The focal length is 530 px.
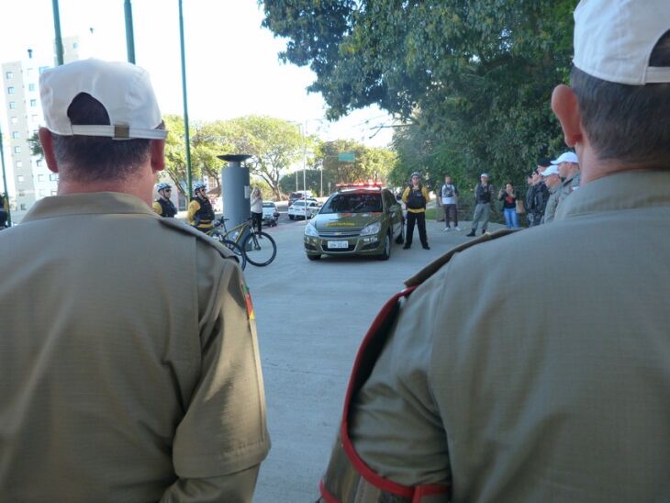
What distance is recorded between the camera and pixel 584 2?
3.21ft

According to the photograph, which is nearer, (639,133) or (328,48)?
(639,133)

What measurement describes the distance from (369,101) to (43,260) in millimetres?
12561

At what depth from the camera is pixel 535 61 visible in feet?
39.4

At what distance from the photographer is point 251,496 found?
4.15 feet

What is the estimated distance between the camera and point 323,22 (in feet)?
40.2

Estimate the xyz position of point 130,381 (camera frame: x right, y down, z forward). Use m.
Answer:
(-0.45, 0.29, 1.17)

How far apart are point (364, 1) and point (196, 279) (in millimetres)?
11431

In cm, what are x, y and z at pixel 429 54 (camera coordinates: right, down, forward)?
(180, -376, 1005)

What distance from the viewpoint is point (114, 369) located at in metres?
1.16

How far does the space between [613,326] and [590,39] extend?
1.64 feet

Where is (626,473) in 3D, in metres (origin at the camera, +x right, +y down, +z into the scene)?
(0.44, 0.34, 0.80)

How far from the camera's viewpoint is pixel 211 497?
117 cm

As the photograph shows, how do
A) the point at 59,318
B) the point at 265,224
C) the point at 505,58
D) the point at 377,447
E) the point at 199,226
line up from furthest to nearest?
the point at 265,224
the point at 505,58
the point at 199,226
the point at 59,318
the point at 377,447

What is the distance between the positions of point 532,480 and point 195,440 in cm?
72

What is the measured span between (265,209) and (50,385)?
27621mm

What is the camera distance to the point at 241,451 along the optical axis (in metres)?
1.22

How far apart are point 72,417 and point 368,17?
36.1ft

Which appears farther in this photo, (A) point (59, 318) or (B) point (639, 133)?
(A) point (59, 318)

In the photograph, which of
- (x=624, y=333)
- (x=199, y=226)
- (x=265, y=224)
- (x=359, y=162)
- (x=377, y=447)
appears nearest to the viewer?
(x=624, y=333)

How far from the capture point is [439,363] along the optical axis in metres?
0.88

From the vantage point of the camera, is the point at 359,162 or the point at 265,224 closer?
the point at 265,224

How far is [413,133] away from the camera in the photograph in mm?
23547
